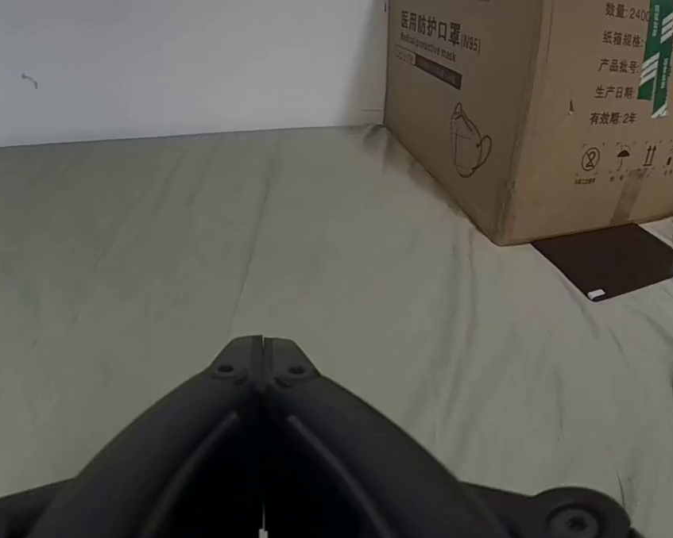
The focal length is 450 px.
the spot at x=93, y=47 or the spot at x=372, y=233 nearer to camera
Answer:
the spot at x=372, y=233
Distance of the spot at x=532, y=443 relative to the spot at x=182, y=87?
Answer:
102.5 cm
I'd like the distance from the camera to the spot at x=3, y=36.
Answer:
78.8 cm
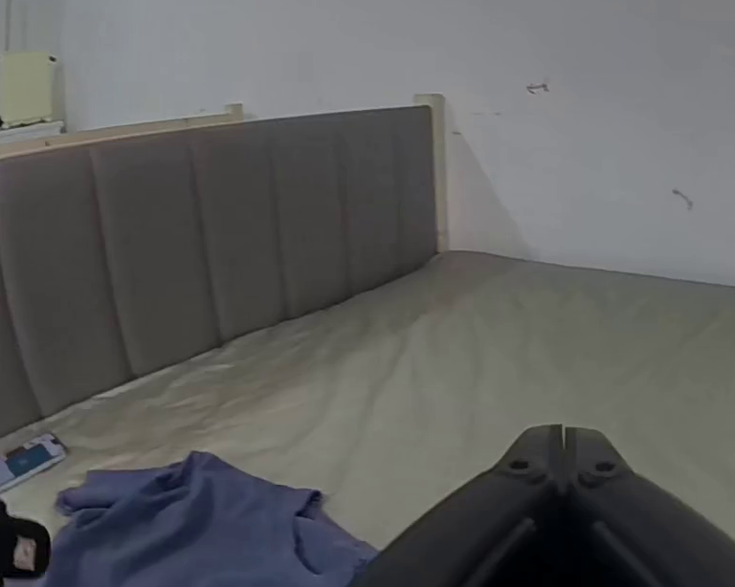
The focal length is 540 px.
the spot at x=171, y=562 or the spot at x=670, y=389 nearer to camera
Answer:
the spot at x=171, y=562
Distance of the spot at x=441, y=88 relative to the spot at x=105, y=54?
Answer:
231.0 cm
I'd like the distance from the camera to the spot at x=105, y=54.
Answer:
267.8 cm
